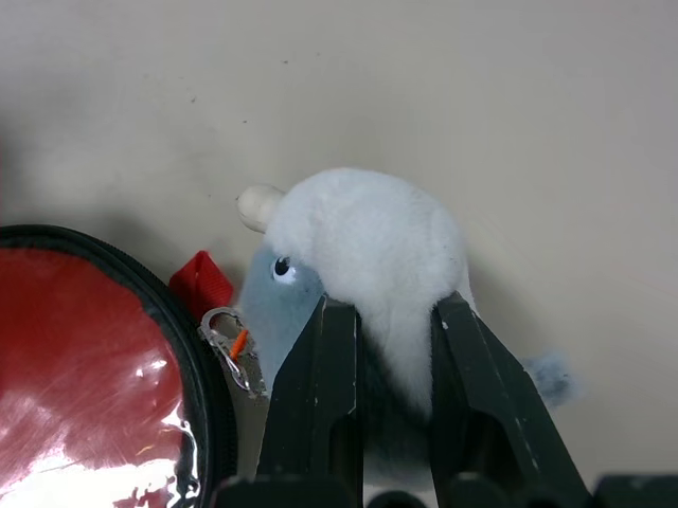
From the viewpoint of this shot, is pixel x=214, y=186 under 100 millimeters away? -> No
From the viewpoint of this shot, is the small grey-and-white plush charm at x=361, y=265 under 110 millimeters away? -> Yes
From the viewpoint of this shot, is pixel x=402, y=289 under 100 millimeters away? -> Yes
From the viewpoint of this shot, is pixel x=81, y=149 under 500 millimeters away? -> Yes
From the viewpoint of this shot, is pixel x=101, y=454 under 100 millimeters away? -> No
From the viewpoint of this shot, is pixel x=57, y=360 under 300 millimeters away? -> Yes
